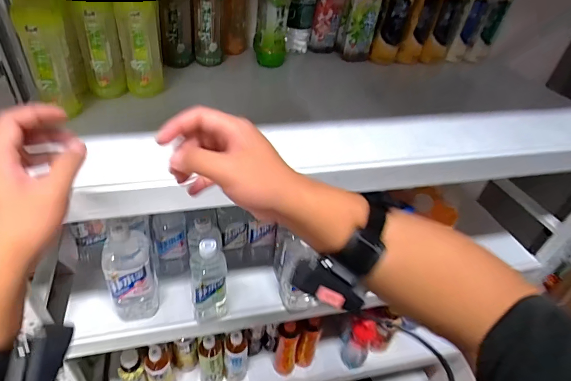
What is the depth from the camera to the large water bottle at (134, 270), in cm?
65.8
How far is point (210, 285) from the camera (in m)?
0.632
